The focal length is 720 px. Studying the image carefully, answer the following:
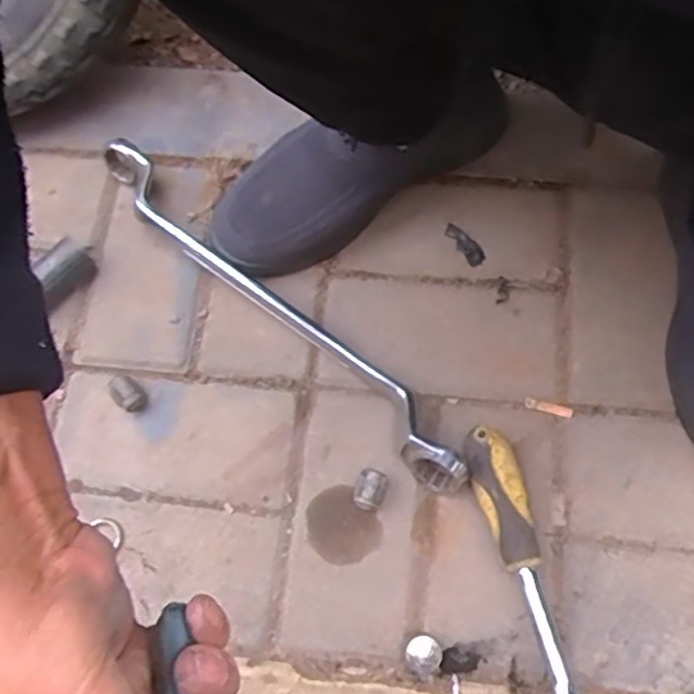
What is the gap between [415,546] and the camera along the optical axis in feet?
1.718

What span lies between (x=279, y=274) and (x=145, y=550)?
23.9cm

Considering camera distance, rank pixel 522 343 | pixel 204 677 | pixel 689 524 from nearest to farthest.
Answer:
pixel 204 677, pixel 689 524, pixel 522 343

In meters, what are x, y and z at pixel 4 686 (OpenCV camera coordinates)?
(-0.084, 0.083, 0.178)

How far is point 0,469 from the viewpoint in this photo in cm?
20.3

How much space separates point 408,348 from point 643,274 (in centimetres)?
20.1

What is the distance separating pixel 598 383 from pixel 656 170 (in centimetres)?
19.6

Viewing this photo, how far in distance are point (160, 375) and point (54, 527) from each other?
37.5 cm

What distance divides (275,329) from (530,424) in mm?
217

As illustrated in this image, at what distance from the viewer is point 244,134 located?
2.148 feet

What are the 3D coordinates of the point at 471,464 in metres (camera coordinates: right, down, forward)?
(0.091, 0.086, 0.524)

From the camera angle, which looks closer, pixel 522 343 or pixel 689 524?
pixel 689 524

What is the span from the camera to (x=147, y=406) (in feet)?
1.863

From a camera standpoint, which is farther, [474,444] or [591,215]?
[591,215]

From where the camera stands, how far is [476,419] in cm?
55.8

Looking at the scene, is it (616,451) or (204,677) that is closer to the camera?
(204,677)

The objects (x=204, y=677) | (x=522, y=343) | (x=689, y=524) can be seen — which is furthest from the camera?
(x=522, y=343)

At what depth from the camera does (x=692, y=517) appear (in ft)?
1.709

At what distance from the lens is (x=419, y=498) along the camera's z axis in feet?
1.765

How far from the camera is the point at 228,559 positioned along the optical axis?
1.737 ft

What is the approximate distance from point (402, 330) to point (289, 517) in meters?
0.173

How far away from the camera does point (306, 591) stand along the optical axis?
52.0 cm

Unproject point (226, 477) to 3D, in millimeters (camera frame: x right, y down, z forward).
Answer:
(-92, 100, 549)
